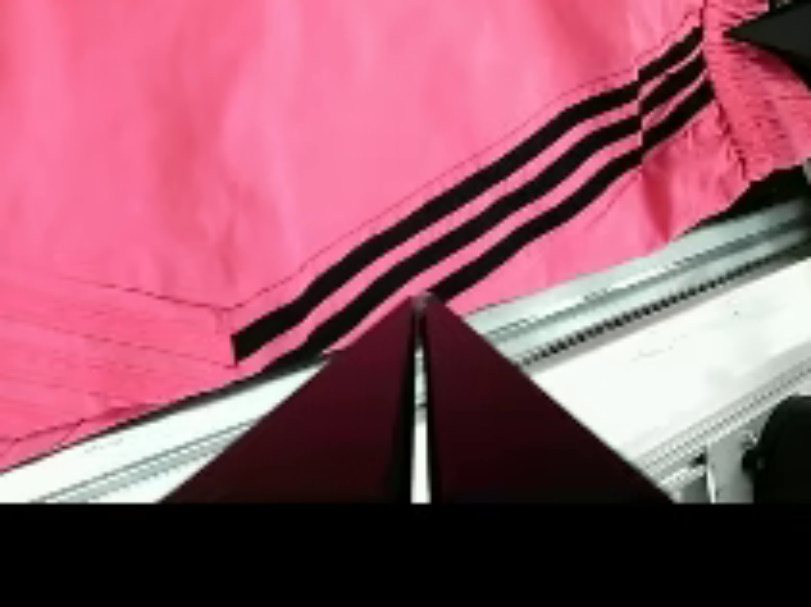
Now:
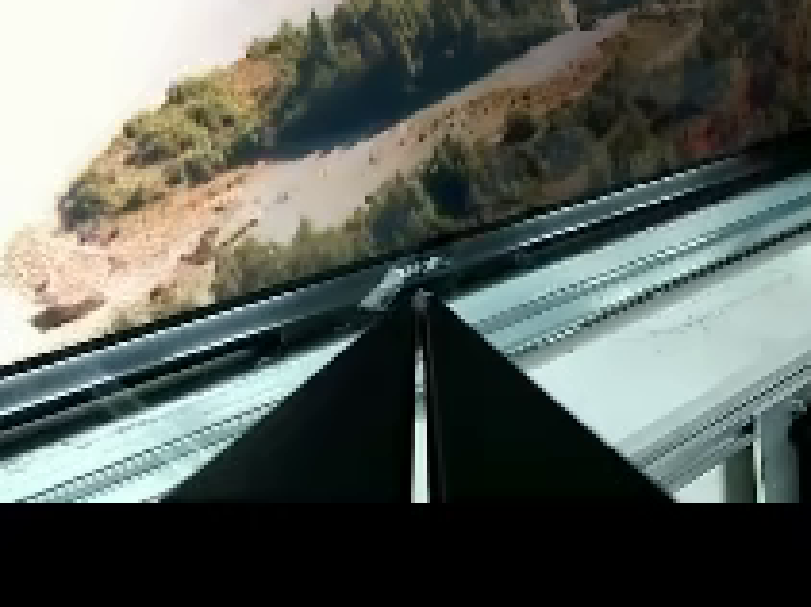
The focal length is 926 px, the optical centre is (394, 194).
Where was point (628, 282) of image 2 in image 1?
[579, 302]
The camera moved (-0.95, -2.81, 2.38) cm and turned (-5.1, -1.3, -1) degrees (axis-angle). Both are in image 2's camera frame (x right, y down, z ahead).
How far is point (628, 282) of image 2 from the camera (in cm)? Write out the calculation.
Same point in image 1: (579, 302)
Lens distortion: small
Without the rotation = (579, 302) rotated by (5.1, 1.3, 1) degrees = (598, 223)
Disparity in y = 223 - 282 = -59 px
Pixels from centre = 223 - 194 = 29 px
Depth = (focal length * move down - pixels from centre * move ahead) / disparity = (926 * (-2.81) - 29 * 2.38) / (-59) = (-2602.06 - 69.02) / (-59) = -2671.08 / (-59) = 45.3 cm
